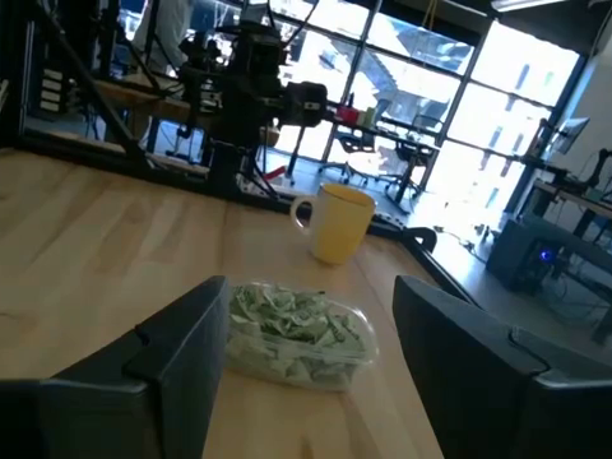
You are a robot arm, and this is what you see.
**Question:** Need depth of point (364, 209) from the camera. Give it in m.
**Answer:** approximately 0.588 meters

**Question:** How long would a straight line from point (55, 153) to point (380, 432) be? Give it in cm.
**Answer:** approximately 66.3 centimeters

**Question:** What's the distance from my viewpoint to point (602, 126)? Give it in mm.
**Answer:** approximately 4088 millimeters

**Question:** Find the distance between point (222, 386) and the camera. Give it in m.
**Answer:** approximately 0.326 meters

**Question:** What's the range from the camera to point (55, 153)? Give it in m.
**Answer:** approximately 0.681 meters

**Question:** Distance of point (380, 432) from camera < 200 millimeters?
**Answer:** no

